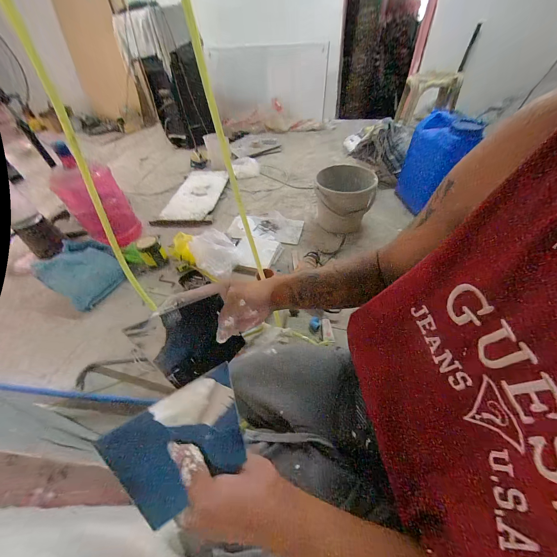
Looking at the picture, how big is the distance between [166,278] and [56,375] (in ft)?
1.60

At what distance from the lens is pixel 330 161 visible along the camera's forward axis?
181.3 centimetres

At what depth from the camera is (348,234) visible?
44.98 inches

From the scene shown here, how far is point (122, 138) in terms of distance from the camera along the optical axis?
213.0cm

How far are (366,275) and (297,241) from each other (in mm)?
827

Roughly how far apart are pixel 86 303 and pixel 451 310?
119.8 cm

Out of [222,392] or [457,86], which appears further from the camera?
[457,86]

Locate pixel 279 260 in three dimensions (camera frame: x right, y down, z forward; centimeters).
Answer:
(0.6, -8.3, 109.0)

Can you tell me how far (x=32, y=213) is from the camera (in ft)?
3.59

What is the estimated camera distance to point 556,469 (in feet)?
0.51

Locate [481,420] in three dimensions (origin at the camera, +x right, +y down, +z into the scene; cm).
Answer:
(18.5, 12.9, 21.6)

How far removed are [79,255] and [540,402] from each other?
132.8cm

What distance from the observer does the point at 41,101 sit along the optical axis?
1878mm

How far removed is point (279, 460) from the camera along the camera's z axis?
36.5 centimetres

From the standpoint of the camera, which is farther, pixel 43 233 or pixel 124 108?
pixel 124 108

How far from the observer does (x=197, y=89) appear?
1.78 m

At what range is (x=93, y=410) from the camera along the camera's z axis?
69.7 centimetres

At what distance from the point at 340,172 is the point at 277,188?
508 mm

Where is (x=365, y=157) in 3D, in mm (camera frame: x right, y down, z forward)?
(480, -669, 1320)

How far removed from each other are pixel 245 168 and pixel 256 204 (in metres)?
0.41

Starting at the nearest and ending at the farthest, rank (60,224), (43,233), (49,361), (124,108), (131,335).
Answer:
1. (131,335)
2. (49,361)
3. (43,233)
4. (60,224)
5. (124,108)

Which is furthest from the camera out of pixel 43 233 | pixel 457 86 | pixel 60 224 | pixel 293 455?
pixel 457 86
